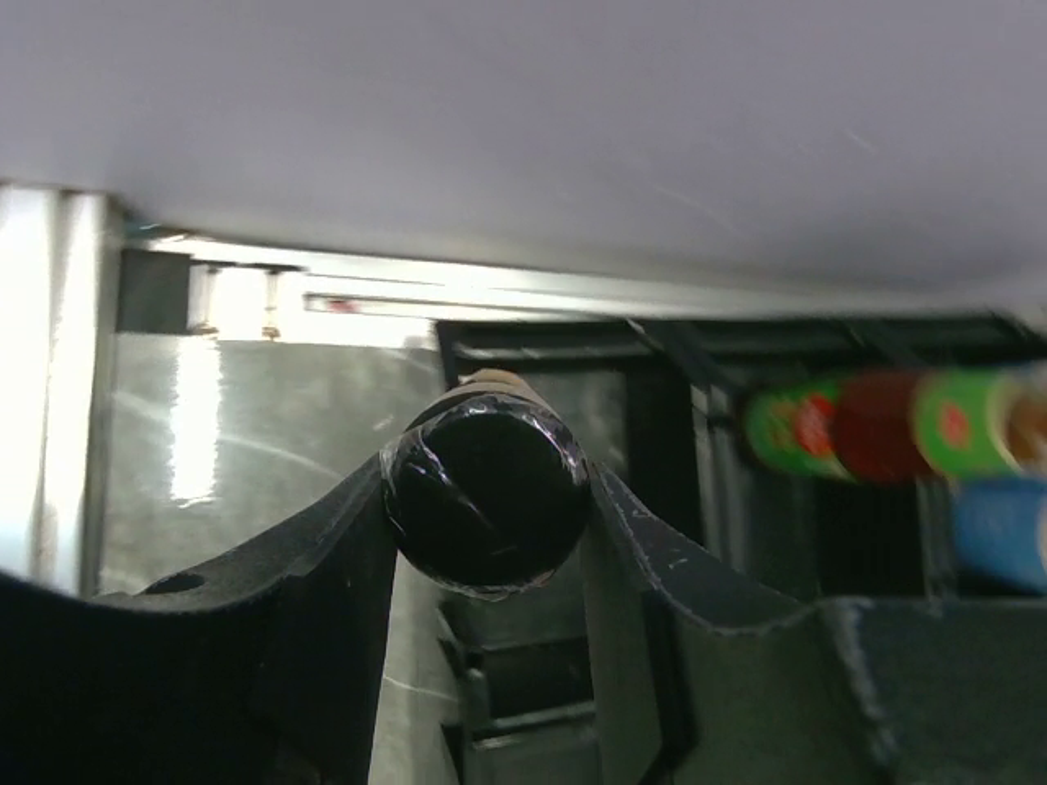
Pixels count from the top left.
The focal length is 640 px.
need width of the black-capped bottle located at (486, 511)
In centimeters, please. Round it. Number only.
4

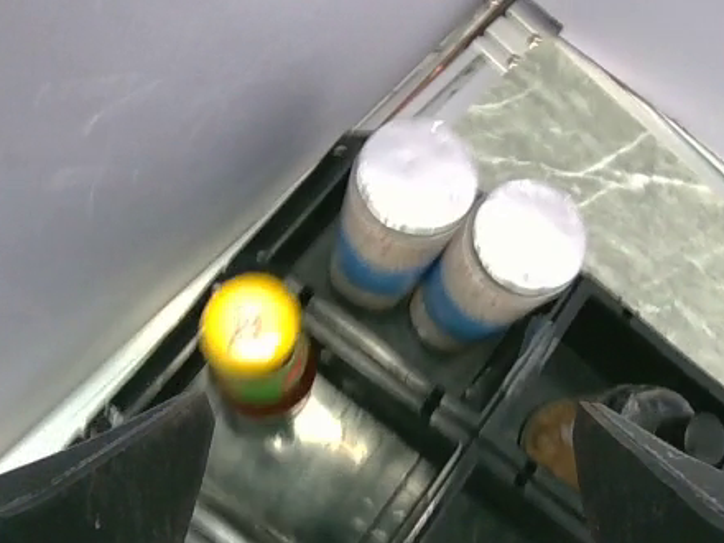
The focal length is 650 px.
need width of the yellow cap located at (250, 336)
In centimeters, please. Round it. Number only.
4

